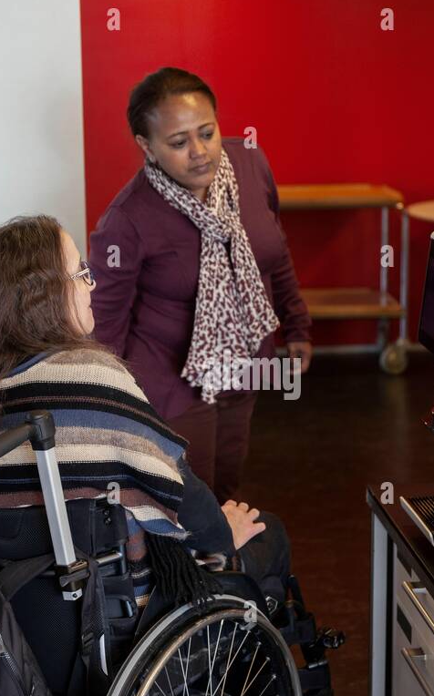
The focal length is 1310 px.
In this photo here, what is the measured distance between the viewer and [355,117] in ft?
22.7

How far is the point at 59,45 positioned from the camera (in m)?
3.30

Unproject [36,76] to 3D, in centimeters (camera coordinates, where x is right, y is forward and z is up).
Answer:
(-45, 332, 67)

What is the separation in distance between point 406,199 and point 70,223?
3969mm

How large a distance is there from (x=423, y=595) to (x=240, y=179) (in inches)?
52.5

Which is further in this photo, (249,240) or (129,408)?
(249,240)

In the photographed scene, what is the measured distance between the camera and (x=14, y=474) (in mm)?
2128

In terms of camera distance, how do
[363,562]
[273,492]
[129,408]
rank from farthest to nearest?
[273,492], [363,562], [129,408]

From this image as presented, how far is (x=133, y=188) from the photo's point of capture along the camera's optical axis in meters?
3.23

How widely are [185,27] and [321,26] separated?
69 centimetres

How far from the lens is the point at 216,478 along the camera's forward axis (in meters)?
3.36

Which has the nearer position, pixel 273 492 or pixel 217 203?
pixel 217 203

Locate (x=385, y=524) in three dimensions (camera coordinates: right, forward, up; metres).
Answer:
(0.34, 2.61, -0.35)

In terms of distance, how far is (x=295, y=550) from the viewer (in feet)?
14.0

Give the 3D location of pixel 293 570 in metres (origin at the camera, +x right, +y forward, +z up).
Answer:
(0.24, 4.14, -0.71)

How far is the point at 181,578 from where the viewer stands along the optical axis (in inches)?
85.5

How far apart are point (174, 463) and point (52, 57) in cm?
148

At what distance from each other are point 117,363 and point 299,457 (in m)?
3.24

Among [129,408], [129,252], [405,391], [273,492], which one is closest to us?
[129,408]

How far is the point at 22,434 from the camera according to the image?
1.97m

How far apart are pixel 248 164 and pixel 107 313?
1.85ft

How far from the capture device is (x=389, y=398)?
6.29 metres

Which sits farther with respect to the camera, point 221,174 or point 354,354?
point 354,354
